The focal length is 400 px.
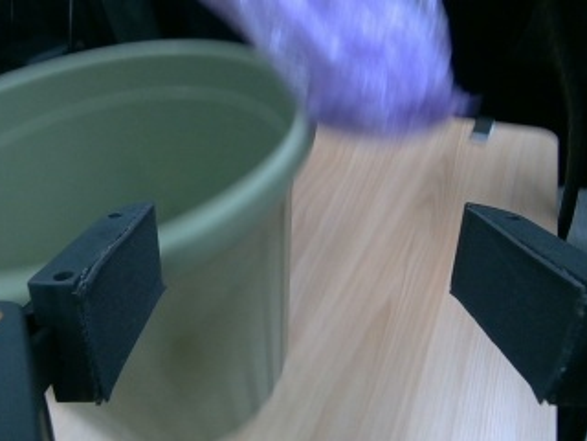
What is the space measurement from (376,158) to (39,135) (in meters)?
0.37

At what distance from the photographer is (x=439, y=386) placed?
11.12 inches

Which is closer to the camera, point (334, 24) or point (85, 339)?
point (85, 339)

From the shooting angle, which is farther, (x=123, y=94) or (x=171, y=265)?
(x=123, y=94)

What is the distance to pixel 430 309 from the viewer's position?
0.33 metres

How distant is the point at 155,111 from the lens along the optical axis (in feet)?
0.94

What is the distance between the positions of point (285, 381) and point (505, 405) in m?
0.15

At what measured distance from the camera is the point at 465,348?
304 millimetres

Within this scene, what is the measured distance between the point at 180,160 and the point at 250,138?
0.07 m

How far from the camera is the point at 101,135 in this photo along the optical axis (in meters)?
0.28

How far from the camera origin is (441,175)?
1.537 feet

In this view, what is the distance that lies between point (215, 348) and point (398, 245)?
0.803ft

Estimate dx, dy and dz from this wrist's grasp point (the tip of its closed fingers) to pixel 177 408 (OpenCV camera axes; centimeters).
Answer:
(-6.7, 9.3, 9.6)

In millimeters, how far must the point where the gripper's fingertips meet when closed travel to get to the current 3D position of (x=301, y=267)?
263

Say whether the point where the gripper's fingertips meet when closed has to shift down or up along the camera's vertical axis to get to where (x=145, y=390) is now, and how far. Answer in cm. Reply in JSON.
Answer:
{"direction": "down", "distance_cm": 7.4}

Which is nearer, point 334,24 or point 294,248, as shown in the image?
point 334,24

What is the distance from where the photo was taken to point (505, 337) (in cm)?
8.3

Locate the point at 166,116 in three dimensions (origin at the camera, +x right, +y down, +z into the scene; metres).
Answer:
(-0.094, -0.076, 0.288)

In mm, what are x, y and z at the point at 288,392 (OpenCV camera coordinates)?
(-4, 123, 285)

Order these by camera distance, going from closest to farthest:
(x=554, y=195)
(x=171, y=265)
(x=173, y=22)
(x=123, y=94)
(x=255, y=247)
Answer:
(x=171, y=265)
(x=255, y=247)
(x=123, y=94)
(x=554, y=195)
(x=173, y=22)

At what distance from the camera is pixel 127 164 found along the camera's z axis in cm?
29.7

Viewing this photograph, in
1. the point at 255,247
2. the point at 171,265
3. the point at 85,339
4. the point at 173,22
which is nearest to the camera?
the point at 85,339

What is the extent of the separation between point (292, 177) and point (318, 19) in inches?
3.19

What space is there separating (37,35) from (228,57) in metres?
2.15

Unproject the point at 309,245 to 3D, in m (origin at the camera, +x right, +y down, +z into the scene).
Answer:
(0.015, 0.024, 0.396)

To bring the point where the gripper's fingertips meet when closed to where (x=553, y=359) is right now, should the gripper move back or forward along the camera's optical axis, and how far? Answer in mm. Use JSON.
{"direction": "back", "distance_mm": 42}

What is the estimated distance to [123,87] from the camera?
0.28 metres
